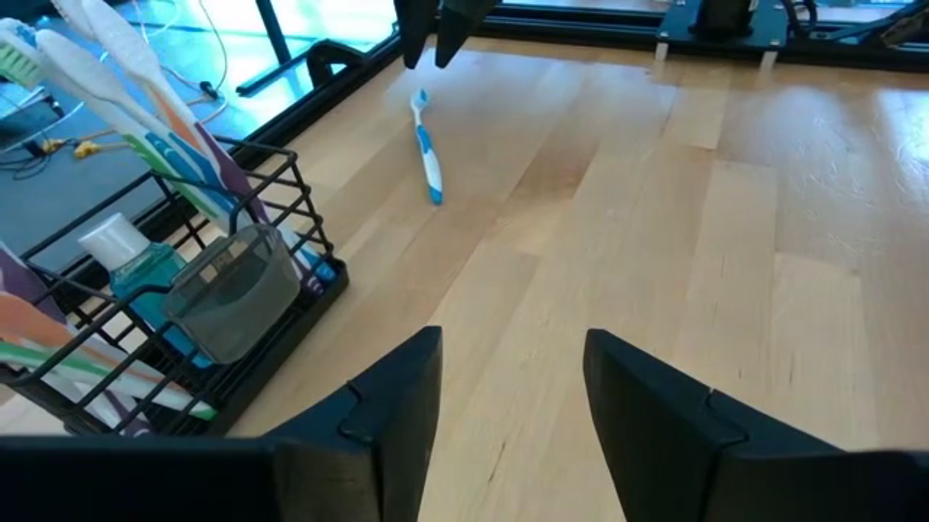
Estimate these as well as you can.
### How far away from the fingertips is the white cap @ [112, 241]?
It measures 22.2 cm.

